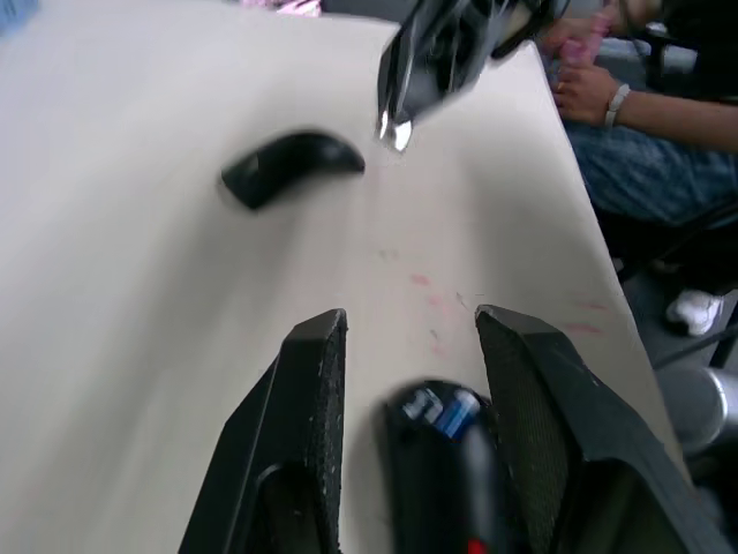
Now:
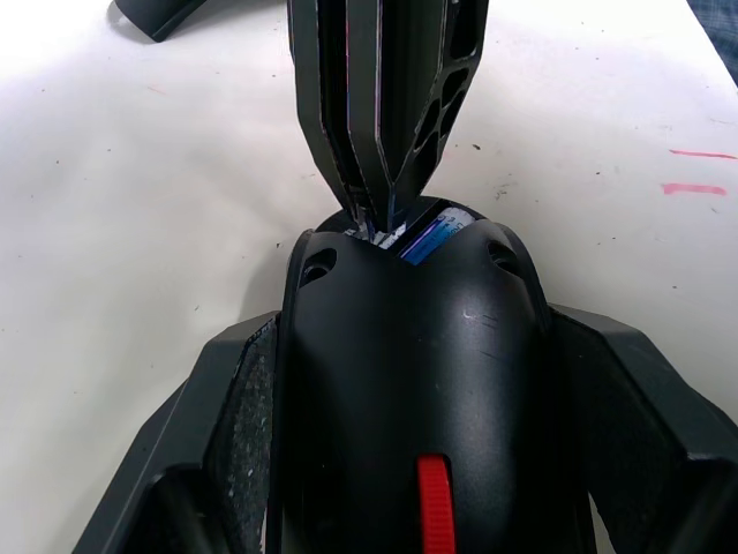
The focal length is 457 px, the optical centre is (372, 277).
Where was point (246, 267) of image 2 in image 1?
hidden
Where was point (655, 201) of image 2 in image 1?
hidden
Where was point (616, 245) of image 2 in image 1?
hidden
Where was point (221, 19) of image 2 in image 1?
[294, 194]
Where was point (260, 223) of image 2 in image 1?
hidden
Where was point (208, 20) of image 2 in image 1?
[285, 194]
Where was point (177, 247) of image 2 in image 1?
hidden
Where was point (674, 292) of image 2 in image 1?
hidden
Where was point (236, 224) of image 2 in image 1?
hidden
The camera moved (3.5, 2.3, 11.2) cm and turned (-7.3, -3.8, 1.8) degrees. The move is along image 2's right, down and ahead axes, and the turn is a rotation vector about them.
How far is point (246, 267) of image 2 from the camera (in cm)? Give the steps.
Match in image 1: hidden, so can't triangulate
Estimated depth ≈ 13.0 cm
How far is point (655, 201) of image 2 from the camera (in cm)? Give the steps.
Match in image 1: hidden, so can't triangulate
Estimated depth ≈ 15.0 cm
